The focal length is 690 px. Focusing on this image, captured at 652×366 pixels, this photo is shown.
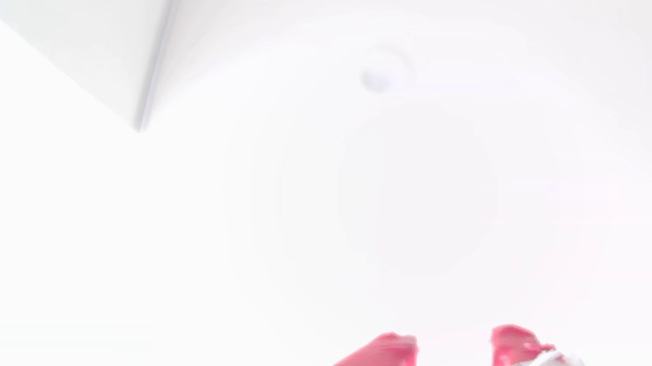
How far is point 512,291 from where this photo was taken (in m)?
0.228

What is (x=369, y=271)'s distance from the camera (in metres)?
0.237

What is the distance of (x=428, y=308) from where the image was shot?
0.232 meters

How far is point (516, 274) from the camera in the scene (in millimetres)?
229

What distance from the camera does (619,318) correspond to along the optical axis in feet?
0.725

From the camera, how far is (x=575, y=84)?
0.236 m

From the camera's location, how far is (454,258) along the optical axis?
9.17 inches
